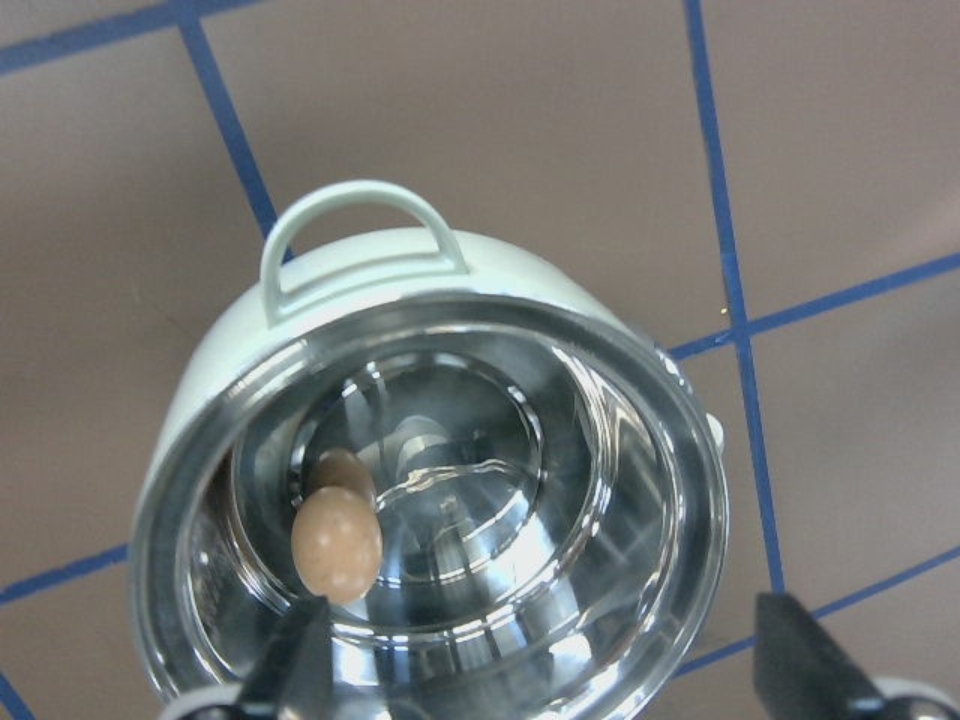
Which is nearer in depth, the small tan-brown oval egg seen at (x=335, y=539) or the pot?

Out of the small tan-brown oval egg seen at (x=335, y=539) and the pot, closest to the camera is the small tan-brown oval egg.

